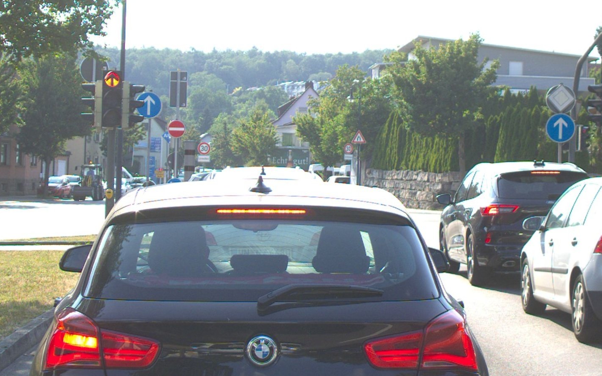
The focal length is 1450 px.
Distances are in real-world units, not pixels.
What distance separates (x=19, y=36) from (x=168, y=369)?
15157 mm

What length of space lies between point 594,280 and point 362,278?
24.4 ft

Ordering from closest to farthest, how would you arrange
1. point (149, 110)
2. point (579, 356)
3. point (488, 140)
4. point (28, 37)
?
1. point (579, 356)
2. point (28, 37)
3. point (149, 110)
4. point (488, 140)

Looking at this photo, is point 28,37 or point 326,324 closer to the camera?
point 326,324

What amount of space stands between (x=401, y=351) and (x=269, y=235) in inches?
25.9

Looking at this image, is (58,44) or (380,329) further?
(58,44)

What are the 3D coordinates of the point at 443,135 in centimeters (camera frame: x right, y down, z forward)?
(609, -225, 6221)

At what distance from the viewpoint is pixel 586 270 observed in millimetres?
12849

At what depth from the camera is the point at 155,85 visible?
107ft

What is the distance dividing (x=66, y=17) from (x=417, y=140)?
188ft

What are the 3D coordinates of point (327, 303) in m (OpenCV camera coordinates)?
(0.09, 0.39, 4.90)

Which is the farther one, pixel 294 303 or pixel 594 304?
pixel 594 304

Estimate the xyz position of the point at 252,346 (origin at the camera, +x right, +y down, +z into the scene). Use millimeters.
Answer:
(-162, 530, 4868)

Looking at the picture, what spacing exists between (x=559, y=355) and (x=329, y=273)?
6.79 meters

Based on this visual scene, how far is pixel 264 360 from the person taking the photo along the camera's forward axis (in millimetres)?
4946

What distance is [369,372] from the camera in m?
4.90

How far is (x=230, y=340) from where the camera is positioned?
4880 mm

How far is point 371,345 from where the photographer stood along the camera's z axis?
4884mm

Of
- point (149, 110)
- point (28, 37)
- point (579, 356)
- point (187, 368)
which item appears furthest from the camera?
point (149, 110)

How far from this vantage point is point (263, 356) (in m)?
4.87

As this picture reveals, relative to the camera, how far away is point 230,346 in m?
4.89

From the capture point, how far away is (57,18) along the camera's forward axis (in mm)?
17016

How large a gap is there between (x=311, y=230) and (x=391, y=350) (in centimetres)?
60
